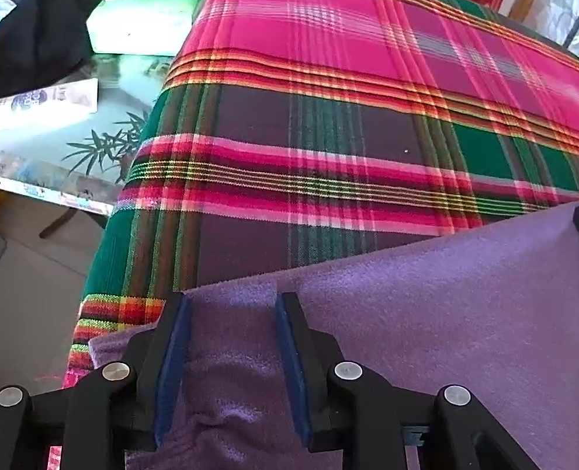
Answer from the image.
distance from the black cloth at (22, 54) to the soft purple knit garment at (443, 334) in inches?
=> Roughly 20 inches.
distance from pixel (410, 348) to pixel (499, 151) in inches?
=> Roughly 5 inches.
distance from pixel (156, 127) to the white tube at (33, 105) in inches?
=> Roughly 10 inches.
distance from pixel (194, 459) to pixel (515, 385) in inches?
=> Roughly 5 inches.
distance from pixel (239, 53) to pixel (68, 277) in inches?
=> Roughly 32 inches.
distance from camera to the soft purple knit garment at (443, 334) in inches?
=> Estimated at 5 inches.
